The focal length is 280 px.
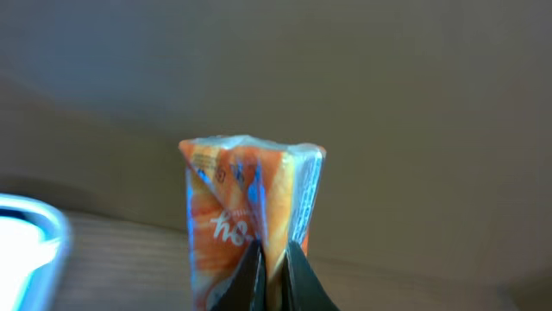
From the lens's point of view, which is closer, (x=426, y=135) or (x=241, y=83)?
(x=241, y=83)

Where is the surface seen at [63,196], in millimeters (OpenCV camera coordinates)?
(-192, 38, 253)

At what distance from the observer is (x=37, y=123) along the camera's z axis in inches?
7.94

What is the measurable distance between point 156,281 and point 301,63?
23.1 cm

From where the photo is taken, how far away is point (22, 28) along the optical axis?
0.516 ft

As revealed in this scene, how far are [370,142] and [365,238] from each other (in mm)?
162

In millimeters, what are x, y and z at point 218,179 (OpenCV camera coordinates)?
(-17, 8, 88)

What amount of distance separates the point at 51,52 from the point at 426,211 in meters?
0.362

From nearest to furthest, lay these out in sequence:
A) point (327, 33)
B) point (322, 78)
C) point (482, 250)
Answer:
point (327, 33) < point (322, 78) < point (482, 250)

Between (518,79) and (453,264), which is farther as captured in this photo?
(453,264)

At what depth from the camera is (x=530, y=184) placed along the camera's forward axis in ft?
0.937

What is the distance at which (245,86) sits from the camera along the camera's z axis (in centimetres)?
19.2

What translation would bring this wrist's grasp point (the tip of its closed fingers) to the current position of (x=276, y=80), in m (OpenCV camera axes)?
(0.002, -0.085, 0.096)

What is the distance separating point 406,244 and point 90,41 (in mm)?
390

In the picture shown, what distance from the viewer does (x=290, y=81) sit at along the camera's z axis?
192mm

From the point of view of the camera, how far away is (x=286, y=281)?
7.1 centimetres

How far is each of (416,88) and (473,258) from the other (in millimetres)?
351

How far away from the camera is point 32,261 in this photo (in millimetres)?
161

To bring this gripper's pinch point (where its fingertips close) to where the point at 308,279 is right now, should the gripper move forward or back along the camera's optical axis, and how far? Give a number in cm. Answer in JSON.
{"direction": "back", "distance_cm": 2.9}

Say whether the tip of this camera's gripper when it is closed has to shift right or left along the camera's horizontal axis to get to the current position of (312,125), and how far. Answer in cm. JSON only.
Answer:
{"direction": "right", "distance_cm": 3.1}

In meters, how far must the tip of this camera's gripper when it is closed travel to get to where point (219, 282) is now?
0.020

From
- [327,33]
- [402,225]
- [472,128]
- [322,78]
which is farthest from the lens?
[402,225]

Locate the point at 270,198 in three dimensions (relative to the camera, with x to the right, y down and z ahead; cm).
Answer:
(-0.1, 1.3, 8.0)

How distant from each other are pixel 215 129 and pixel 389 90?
0.431 feet

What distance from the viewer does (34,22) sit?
0.154 m

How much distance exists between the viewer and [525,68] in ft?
0.635

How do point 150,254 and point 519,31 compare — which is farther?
point 150,254
